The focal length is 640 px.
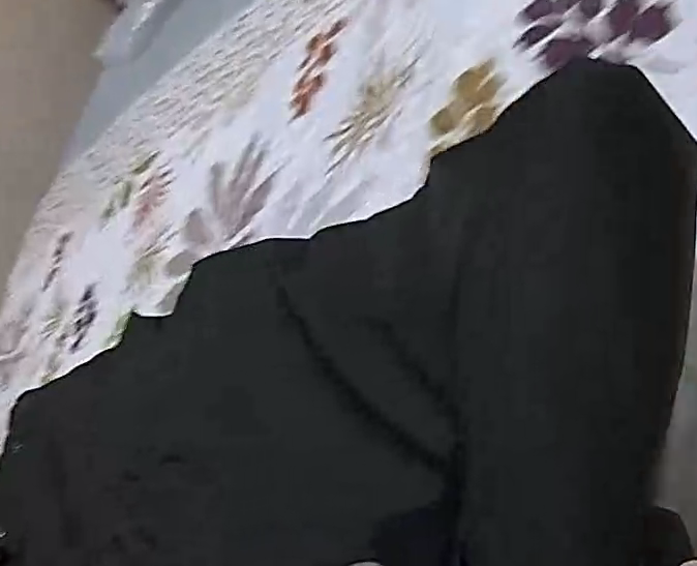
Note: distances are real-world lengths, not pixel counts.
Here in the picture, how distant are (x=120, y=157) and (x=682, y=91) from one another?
795mm

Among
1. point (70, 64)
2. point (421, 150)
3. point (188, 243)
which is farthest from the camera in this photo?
point (70, 64)

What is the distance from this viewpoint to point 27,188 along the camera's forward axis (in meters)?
1.77

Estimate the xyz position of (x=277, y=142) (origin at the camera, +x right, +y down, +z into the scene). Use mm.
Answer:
(-55, -103, 466)

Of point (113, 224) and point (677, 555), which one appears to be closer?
point (677, 555)

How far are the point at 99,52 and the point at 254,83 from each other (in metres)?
0.80

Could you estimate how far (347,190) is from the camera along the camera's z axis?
0.33 m

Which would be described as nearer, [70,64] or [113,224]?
[113,224]

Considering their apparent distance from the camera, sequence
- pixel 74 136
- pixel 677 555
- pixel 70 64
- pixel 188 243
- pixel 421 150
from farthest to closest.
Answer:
1. pixel 70 64
2. pixel 74 136
3. pixel 188 243
4. pixel 421 150
5. pixel 677 555

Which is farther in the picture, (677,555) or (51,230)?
(51,230)

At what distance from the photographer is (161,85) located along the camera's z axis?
84.9cm

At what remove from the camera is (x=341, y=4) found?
49.9 cm

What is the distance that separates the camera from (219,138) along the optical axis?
58.2 cm

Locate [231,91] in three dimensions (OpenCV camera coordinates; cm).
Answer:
(-12.6, -18.9, 61.8)

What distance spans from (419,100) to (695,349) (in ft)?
0.68

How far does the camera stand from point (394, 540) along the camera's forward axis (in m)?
0.09

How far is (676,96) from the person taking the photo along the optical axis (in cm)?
18.5

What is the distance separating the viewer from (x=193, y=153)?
0.62 meters

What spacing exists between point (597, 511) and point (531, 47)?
0.728ft

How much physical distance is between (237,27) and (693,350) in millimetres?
691

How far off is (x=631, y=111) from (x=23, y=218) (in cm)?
194.8

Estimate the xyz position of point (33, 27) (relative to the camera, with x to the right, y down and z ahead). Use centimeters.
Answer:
(-110.7, -81.9, 182.5)

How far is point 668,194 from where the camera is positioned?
0.370ft
